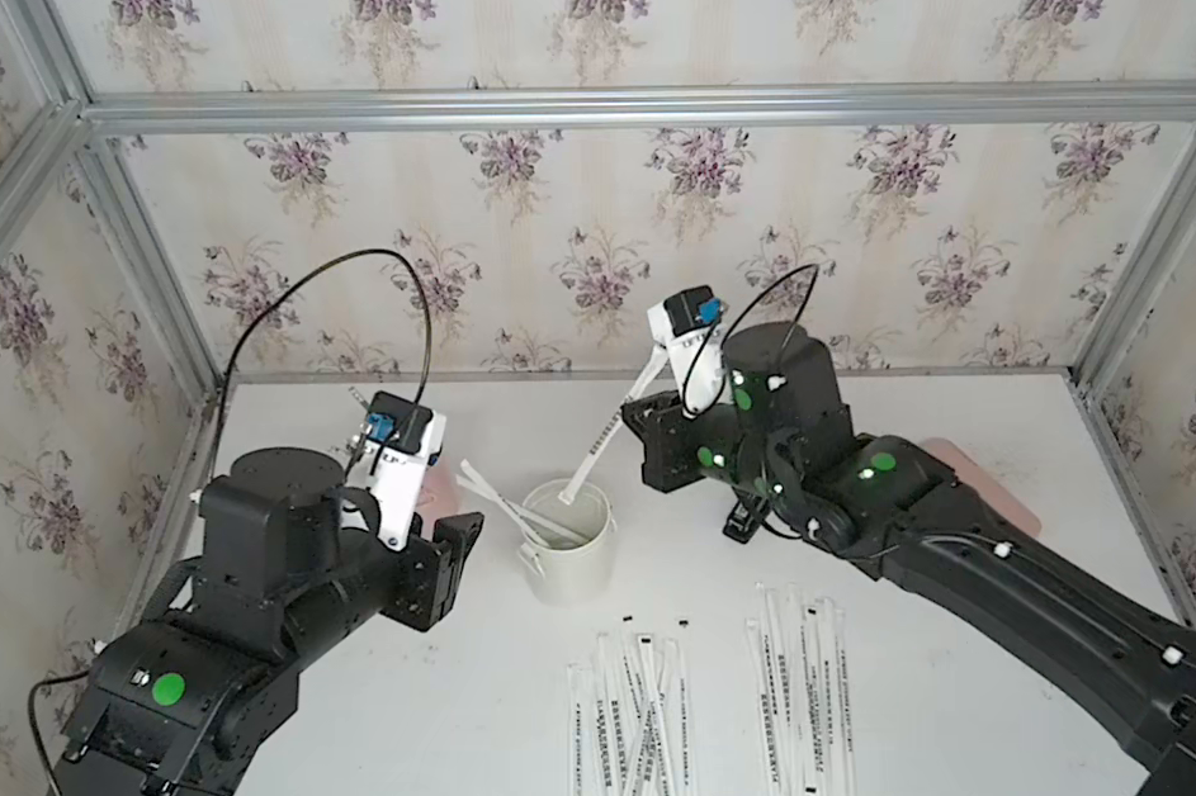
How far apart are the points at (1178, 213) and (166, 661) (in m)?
1.126
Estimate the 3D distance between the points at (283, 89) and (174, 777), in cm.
78.7
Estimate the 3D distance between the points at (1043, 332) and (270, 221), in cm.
99.5
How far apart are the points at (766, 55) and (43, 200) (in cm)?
72.2
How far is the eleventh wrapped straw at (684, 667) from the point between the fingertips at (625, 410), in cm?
31.3
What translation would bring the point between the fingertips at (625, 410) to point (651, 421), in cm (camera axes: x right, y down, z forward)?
1.8, 1.5, -10.7
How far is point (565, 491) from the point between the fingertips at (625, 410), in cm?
14.0
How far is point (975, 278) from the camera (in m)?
1.177
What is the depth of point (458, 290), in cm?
117.5
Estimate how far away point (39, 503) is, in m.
0.934
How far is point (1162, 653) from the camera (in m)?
0.474
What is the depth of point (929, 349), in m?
1.257
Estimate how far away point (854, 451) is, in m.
0.606
